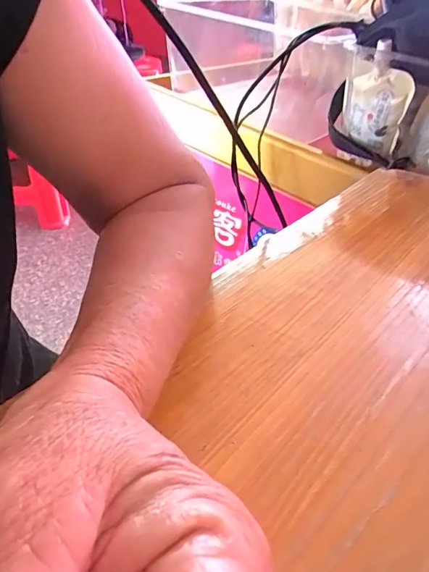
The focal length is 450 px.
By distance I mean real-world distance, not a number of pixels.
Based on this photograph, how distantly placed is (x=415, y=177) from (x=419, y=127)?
0.085 meters

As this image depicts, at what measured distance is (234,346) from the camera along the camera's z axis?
25.9 centimetres

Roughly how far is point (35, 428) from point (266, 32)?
3.237ft

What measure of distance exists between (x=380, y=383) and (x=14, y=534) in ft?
0.656

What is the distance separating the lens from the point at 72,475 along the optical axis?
0.299 ft

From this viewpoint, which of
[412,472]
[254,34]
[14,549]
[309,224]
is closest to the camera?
[14,549]

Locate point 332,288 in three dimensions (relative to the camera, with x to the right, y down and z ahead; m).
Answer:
(0.080, 0.002, 0.301)

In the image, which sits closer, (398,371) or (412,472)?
(412,472)

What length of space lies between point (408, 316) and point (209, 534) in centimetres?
23.5

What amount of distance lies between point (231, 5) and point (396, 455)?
3.020 ft

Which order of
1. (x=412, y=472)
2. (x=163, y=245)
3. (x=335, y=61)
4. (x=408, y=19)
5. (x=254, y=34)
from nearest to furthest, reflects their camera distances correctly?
(x=412, y=472), (x=163, y=245), (x=408, y=19), (x=335, y=61), (x=254, y=34)

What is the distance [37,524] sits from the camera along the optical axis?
82 mm

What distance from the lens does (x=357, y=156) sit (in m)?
0.574

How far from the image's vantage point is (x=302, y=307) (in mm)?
286

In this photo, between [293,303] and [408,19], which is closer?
[293,303]

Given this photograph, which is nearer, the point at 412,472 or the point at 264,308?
the point at 412,472

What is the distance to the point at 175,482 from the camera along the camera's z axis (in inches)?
3.80

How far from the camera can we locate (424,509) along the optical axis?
185mm

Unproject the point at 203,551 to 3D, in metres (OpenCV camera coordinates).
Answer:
(-0.002, 0.050, 0.085)

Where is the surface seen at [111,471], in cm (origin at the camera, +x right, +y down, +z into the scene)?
(-2.2, 3.9, 9.4)

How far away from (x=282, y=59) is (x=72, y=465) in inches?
22.09

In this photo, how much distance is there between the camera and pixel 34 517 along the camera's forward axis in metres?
0.083

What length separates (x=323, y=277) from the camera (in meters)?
0.314
